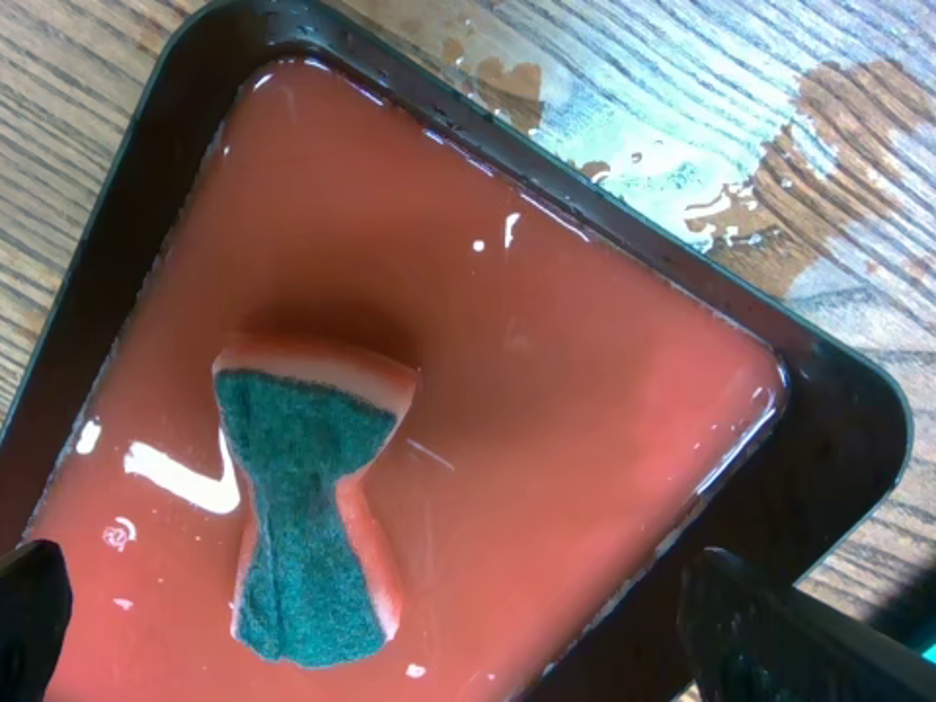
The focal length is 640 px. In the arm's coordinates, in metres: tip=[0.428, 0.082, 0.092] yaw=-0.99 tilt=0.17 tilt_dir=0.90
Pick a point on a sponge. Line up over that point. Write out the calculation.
Sponge: pixel (316, 396)
Spot straight below the gripper: (387, 406)
Offset right in the picture ≈ -0.018 m
Offset up in the picture ≈ 0.002 m
Picture right, in the arm's axes = (cos(yaw), sin(yaw)) = (cos(-0.99), sin(-0.99)) = (0.549, -0.836)
Picture up, in the arm's axes = (-sin(yaw), cos(yaw)) = (0.836, 0.549)
Move = offset right · picture right + offset up · picture up = -0.018 · (0.549, -0.836) + 0.002 · (0.836, 0.549) = (-0.008, 0.016) m
Goal = tip + move = (0.428, 0.082) + (-0.008, 0.016) = (0.420, 0.098) m
Distance to move = √((-0.008)² + 0.016²) = 0.018 m
Already lined up (within 0.02 m)? 0.018 < 0.02, so yes
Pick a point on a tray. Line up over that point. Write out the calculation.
Tray: pixel (806, 486)
Spot straight below the gripper: (387, 406)
Offset right in the picture ≈ 0.116 m
Offset up in the picture ≈ -0.024 m
Picture right, in the arm's axes = (cos(yaw), sin(yaw)) = (cos(-0.99), sin(-0.99)) = (0.549, -0.836)
Picture up, in the arm's axes = (-sin(yaw), cos(yaw)) = (0.836, 0.549)
Move = offset right · picture right + offset up · picture up = 0.116 · (0.549, -0.836) + (-0.024) · (0.836, 0.549) = (0.044, -0.110) m
Goal = tip + move = (0.428, 0.082) + (0.044, -0.110) = (0.472, -0.028) m
Distance to move = √(0.044² + (-0.110)²) = 0.118 m
Already lined up (within 0.02 m)? 0.118 ≥ 0.02, so no
